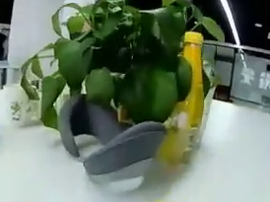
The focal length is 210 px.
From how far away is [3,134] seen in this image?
0.32 meters

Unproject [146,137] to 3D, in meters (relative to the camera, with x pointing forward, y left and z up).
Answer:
(0.220, -0.012, -0.038)

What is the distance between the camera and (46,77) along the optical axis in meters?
0.32

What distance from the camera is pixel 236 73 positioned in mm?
6564

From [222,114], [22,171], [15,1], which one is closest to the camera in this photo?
[22,171]

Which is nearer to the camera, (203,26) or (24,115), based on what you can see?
(24,115)

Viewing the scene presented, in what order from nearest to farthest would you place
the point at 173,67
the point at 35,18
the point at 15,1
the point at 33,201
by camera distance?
the point at 33,201 → the point at 173,67 → the point at 35,18 → the point at 15,1

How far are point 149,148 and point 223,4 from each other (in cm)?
480.6

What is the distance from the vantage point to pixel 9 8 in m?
4.62

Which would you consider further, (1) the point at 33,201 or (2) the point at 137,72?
(2) the point at 137,72

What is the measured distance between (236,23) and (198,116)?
6022mm

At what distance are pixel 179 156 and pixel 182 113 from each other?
0.07m

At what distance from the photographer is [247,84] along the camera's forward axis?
631.5 cm

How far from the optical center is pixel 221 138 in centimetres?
50.8

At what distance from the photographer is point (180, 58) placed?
0.30 meters

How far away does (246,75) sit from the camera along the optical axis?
6336 millimetres

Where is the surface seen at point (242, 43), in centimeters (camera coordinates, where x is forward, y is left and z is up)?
(629.9, -375.9, 194.4)

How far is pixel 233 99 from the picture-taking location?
6.57 metres

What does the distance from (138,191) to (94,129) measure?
0.14 metres

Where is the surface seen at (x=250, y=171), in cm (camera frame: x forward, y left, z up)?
(32.5, -21.8, -12.3)

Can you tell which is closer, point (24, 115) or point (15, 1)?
point (24, 115)

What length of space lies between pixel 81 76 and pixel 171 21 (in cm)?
16.6
